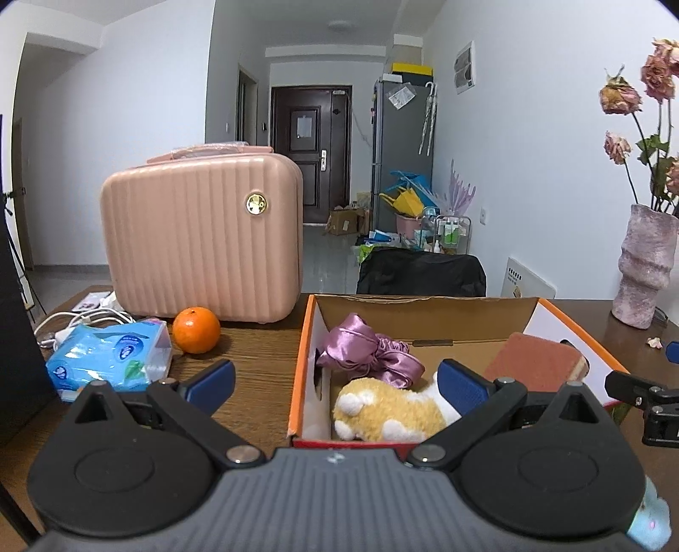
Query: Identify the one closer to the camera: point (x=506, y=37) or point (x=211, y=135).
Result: point (x=506, y=37)
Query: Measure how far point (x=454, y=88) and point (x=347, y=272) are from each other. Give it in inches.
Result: 74.0 in
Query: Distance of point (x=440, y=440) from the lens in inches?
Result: 2.6 in
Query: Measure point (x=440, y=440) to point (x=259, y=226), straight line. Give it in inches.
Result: 13.8 in
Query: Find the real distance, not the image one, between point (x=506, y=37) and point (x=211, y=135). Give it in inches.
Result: 91.0 in
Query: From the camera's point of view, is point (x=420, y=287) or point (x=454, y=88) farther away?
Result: point (x=454, y=88)
